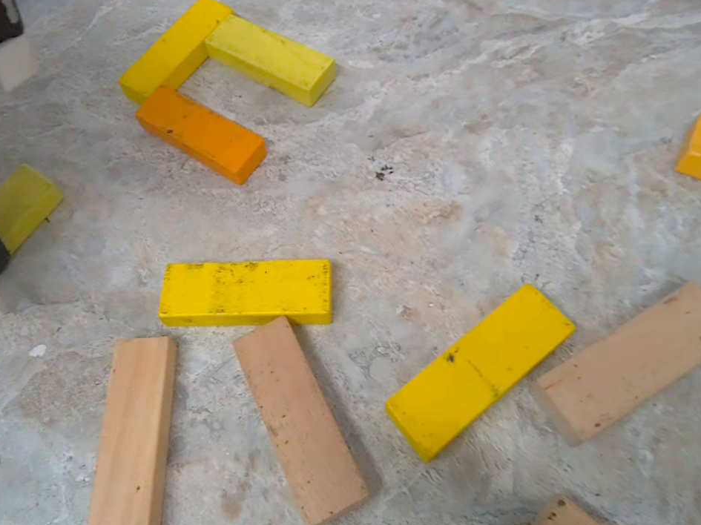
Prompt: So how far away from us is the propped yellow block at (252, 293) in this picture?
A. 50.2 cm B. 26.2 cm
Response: B

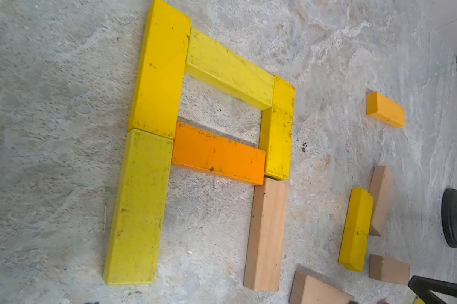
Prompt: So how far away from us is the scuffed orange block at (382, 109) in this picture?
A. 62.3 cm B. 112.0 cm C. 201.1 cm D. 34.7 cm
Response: D

